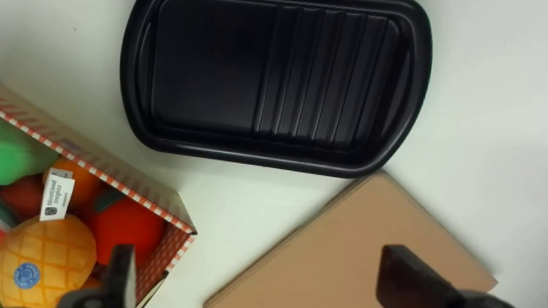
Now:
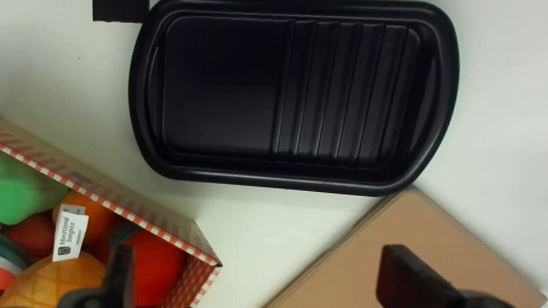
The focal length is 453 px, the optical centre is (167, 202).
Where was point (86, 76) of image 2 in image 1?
[81, 47]
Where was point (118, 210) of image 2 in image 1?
[103, 177]
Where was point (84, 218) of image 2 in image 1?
[70, 181]
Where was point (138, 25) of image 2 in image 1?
[132, 1]
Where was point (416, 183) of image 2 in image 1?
[385, 168]
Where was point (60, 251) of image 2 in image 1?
[47, 211]
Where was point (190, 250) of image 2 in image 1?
[168, 217]
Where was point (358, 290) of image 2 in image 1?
[326, 265]
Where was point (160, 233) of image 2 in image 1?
[141, 200]
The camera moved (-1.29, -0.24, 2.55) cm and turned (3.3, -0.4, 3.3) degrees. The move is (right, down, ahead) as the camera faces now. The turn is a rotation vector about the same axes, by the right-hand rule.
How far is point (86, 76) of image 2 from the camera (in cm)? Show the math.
Match in image 1: (81, 47)
Lens distortion: small
With the camera's turn undone = (81, 47) rotated by (-3.3, 0.4, -3.3) degrees = (78, 81)
Parallax in x = 78 − 86 = -8 px, too small to triangulate
Estimated depth ≈ 41.2 cm
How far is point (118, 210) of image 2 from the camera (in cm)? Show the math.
Match in image 1: (103, 177)
Lens distortion: small
With the camera's turn undone = (103, 177) rotated by (-3.3, 0.4, -3.3) degrees = (106, 207)
Parallax in x = 106 − 118 = -12 px
Pixels from centre = 106 − 167 = -61 px
Depth = (focal length × move right − pixels from centre × move ahead) / parallax = (453 × (-1.29) − (-61) × 2.55) / (-12) = (-584.37 − (-155.55)) / (-12) = -428.82 / (-12) = 35.7 cm
